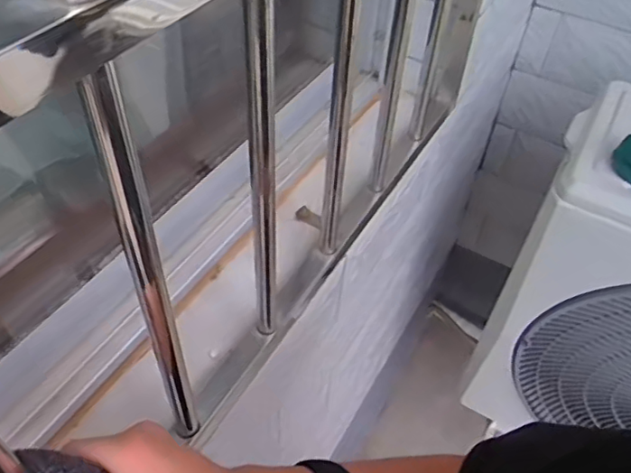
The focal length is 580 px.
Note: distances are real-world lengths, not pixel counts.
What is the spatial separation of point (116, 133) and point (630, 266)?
2.441 ft

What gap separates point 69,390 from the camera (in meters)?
0.53

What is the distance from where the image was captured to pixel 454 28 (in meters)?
0.79

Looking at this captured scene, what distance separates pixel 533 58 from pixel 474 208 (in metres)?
0.43

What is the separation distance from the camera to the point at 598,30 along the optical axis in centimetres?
105.6

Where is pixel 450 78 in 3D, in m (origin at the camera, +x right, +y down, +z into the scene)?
(0.195, -0.228, 0.836)

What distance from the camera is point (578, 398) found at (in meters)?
0.98

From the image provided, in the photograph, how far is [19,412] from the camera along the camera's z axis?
49.9 centimetres

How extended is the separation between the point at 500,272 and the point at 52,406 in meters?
1.30

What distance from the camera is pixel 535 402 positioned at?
105.0 cm

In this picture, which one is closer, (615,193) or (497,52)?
(615,193)

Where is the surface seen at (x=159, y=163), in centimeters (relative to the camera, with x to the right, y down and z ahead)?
(-20.0, -9.3, 75.0)

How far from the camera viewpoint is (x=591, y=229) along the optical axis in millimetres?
773

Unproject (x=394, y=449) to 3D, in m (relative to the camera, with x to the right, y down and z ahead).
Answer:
(0.222, 0.604, 1.646)

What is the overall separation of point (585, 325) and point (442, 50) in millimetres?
452

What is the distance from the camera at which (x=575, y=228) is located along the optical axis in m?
0.79

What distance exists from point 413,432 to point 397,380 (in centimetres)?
15.4

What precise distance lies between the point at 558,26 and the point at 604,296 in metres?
0.59

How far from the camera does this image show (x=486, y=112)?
4.371 feet

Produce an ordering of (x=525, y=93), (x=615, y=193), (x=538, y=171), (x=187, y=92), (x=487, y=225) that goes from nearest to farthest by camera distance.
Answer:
1. (x=615, y=193)
2. (x=187, y=92)
3. (x=525, y=93)
4. (x=538, y=171)
5. (x=487, y=225)

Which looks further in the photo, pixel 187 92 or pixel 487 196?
pixel 487 196

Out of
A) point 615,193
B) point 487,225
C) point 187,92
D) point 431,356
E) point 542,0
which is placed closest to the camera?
point 615,193

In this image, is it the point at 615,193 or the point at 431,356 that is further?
the point at 431,356
